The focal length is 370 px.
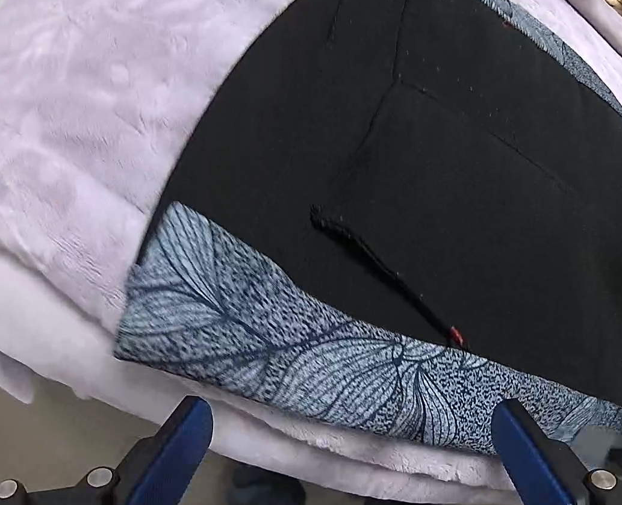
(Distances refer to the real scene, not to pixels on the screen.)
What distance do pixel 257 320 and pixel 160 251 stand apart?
42mm

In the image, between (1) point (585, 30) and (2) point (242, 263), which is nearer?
(2) point (242, 263)

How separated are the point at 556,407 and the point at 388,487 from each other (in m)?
0.106

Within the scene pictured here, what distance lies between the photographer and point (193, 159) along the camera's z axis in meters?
0.142

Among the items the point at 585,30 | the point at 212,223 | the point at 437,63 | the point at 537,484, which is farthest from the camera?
the point at 585,30

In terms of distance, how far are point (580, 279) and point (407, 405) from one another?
14.8cm

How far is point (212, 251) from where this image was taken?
131 millimetres

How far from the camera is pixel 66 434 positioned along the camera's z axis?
1.962 ft

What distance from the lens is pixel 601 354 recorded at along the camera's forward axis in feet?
0.595

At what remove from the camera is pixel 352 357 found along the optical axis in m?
0.137

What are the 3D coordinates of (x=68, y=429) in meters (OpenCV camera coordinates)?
(-0.529, 0.351, 0.603)

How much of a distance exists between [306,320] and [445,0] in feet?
0.808

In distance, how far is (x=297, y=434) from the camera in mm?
143

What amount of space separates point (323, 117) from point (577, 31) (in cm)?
34.6

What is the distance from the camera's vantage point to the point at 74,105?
14.1 cm

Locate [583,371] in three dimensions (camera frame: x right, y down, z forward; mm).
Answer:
(166, 69, 174)

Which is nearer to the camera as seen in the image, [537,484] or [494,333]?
[537,484]

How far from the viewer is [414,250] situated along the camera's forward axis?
0.161m

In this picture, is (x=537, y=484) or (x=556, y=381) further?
(x=556, y=381)

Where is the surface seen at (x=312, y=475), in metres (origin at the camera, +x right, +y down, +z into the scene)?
(-0.002, 0.114, 0.167)

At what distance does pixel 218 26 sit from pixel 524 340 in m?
0.232

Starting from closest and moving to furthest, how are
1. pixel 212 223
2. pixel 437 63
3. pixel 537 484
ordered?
pixel 537 484 < pixel 212 223 < pixel 437 63

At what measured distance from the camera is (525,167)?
0.195 metres
